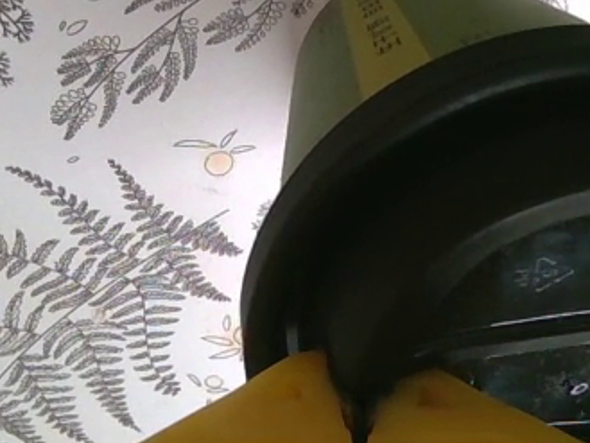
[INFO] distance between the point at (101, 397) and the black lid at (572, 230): 0.21 metres
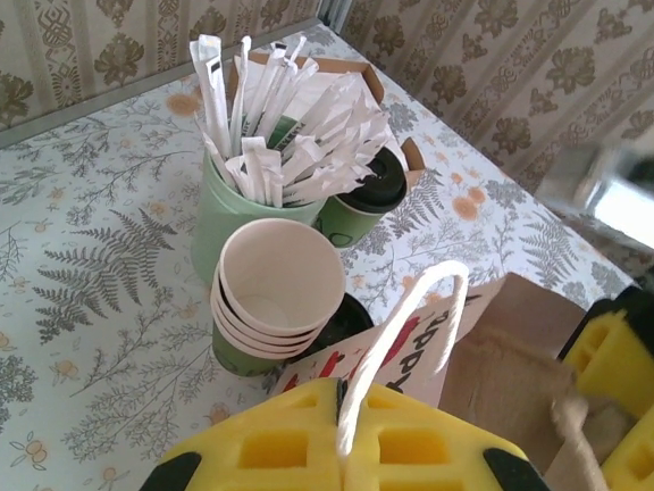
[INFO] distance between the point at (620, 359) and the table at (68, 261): 0.44 metres
